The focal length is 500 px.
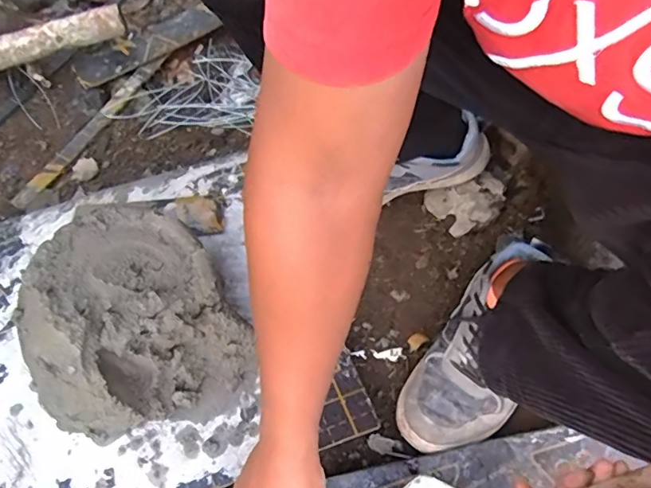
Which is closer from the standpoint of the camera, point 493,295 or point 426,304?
point 493,295

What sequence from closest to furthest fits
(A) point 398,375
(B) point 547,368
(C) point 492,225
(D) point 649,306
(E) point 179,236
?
(D) point 649,306, (B) point 547,368, (E) point 179,236, (A) point 398,375, (C) point 492,225

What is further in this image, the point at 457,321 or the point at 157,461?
the point at 457,321

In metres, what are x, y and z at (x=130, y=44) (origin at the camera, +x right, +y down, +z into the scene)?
(-0.347, -0.353, 0.861)

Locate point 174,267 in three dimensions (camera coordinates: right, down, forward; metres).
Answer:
(-0.167, 0.027, 0.534)

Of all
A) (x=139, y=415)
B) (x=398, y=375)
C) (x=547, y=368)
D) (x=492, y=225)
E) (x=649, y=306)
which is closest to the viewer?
(x=649, y=306)

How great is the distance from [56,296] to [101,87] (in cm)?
48.5

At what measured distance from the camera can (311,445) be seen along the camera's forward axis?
402 mm

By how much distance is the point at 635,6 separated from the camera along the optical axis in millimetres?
239

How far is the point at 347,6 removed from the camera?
0.232 metres

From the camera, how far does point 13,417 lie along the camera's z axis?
0.523m

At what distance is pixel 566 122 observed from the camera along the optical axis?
396 mm

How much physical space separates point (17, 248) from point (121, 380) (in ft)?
0.890

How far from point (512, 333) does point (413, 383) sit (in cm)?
14.1

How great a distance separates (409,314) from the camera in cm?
64.9

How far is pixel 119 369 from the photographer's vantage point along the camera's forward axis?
52.2 cm

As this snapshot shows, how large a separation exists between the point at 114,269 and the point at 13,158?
388mm

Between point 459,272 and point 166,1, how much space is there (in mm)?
771

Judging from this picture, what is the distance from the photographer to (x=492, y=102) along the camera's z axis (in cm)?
43.2

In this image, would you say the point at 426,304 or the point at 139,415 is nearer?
the point at 139,415

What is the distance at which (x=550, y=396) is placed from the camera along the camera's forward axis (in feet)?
1.352

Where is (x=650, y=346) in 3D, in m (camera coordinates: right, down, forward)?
(0.183, 0.059, 0.302)

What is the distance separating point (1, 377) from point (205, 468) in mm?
271
